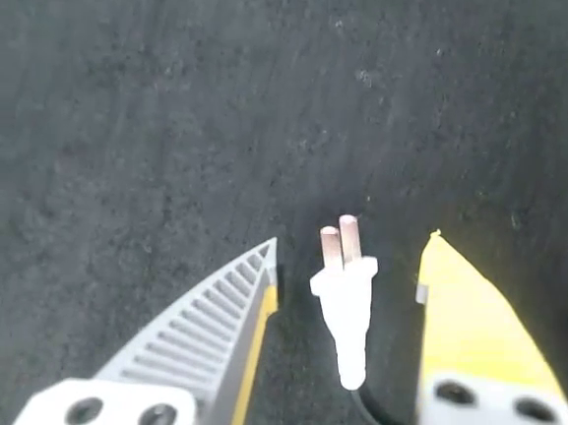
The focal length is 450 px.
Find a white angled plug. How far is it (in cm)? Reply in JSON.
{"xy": [342, 286], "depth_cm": 14.1}
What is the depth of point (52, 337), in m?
0.14
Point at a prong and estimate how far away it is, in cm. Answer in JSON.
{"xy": [329, 233], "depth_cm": 14.5}
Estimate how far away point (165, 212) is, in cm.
14.5
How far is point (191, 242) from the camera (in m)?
0.15
